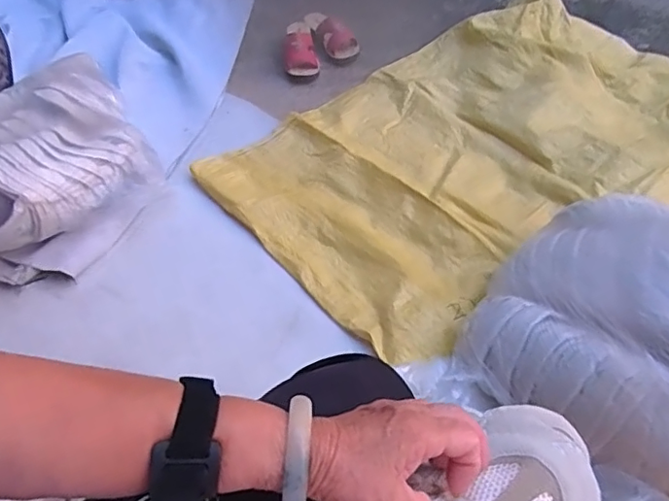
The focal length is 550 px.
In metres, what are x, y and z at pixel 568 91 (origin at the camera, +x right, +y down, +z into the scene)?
(0.519, -0.355, 1.234)

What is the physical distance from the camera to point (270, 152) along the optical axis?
1200 mm

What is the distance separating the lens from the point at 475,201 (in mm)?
1077

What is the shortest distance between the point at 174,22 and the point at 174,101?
47.0cm

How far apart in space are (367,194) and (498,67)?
48.8 cm

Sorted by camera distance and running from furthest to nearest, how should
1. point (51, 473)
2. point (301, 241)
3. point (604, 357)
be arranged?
point (301, 241) > point (604, 357) > point (51, 473)

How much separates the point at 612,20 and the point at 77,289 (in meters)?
1.484

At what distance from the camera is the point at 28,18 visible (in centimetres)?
161.2

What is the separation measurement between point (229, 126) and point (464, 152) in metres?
0.539

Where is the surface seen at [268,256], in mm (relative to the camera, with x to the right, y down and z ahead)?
(-125, 12, 1037)

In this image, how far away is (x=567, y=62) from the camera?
50.40 inches

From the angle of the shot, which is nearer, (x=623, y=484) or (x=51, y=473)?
(x=51, y=473)

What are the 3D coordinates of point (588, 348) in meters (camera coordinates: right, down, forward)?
(0.326, 0.125, 0.727)

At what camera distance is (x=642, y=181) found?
1.060 metres

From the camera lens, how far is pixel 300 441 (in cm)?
30.6

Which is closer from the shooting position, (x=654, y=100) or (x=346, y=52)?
(x=654, y=100)

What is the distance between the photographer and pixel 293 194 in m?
1.117

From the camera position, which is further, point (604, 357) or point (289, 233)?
point (289, 233)

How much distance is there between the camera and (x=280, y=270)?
3.334 ft

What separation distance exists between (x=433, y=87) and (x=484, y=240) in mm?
464

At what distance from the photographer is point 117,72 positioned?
1.430 metres

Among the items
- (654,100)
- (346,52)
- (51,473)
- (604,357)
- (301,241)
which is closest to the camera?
(51,473)

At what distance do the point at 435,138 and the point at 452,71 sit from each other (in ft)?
0.834
